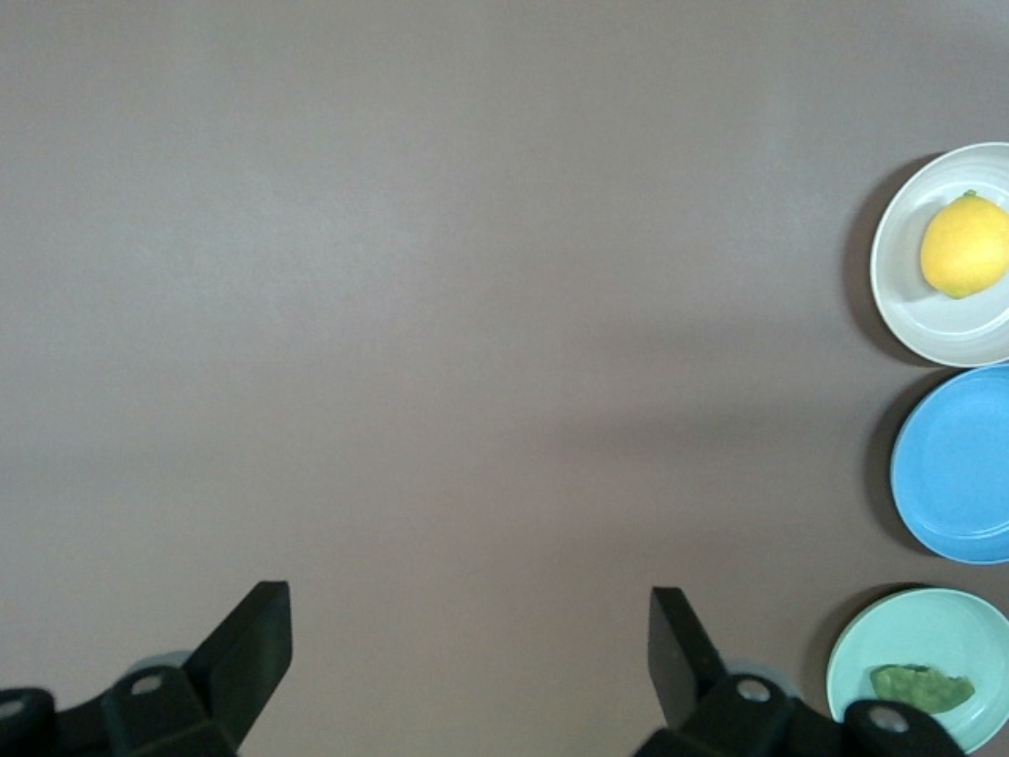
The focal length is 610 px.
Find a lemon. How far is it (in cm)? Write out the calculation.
Location: (964, 245)
Edge pixels: (964, 196), (964, 297)
Apparent size = 297 - 196 = 101 px
True size ≈ 8.5 cm
Depth = focal length * true size / apparent size = 610 * 8.5 / 101 = 51.3 cm
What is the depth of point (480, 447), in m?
0.589
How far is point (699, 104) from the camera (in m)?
0.543
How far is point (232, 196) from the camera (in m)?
0.548
